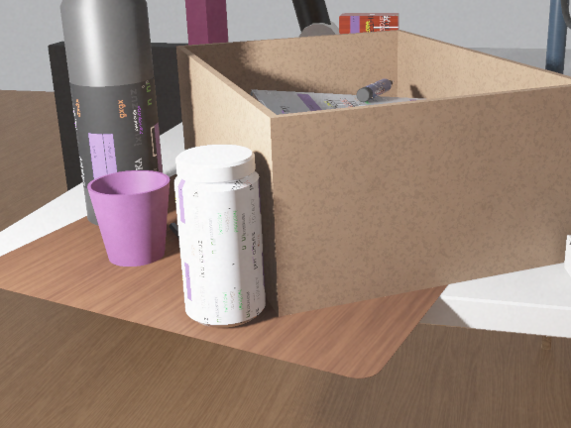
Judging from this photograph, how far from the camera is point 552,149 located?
0.690 metres

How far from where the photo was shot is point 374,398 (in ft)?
6.991

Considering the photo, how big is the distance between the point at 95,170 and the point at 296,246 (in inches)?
11.95

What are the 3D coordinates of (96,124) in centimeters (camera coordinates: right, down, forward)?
(-19.6, -9.3, 82.8)

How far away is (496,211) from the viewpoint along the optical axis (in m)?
0.694

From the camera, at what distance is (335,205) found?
0.642 meters

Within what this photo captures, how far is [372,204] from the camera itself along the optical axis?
2.141ft

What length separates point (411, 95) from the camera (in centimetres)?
101.9

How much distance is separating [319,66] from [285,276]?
0.440 meters

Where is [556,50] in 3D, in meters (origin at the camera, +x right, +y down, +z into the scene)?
(0.381, -0.230, 1.087)

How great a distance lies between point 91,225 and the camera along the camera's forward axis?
2.875 feet

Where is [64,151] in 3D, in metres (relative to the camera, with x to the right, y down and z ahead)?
(-0.785, -0.225, 2.845)

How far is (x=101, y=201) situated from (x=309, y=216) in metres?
0.216

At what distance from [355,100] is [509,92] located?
0.864 feet

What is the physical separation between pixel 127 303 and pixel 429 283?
266 mm

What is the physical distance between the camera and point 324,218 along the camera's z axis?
643 millimetres

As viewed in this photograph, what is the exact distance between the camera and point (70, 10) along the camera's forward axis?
2.605ft
